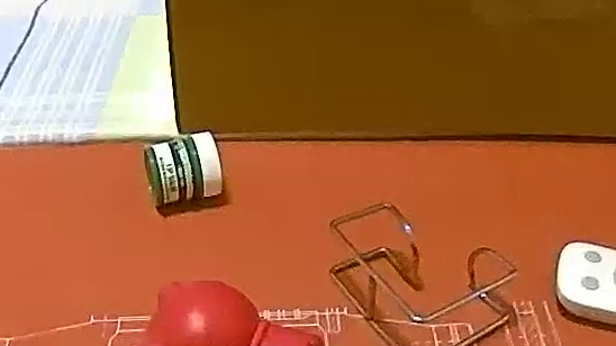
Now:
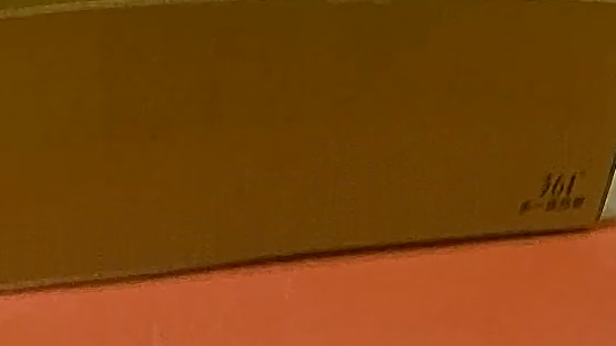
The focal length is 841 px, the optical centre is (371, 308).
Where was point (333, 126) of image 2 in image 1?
[541, 30]
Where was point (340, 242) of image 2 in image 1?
[534, 128]
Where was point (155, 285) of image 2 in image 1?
[379, 146]
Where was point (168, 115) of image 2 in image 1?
[410, 5]
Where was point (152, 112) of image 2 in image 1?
[397, 2]
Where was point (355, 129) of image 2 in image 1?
[558, 35]
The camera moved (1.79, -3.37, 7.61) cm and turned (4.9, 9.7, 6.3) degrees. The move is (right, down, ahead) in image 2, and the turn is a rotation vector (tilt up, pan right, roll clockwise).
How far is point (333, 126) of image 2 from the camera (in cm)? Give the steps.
In image 1: (541, 30)
Lens distortion: too large to triangulate
Estimated depth ≈ 34.0 cm
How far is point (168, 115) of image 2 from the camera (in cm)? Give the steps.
In image 1: (410, 5)
Lens distortion: too large to triangulate
Estimated depth ≈ 31.4 cm
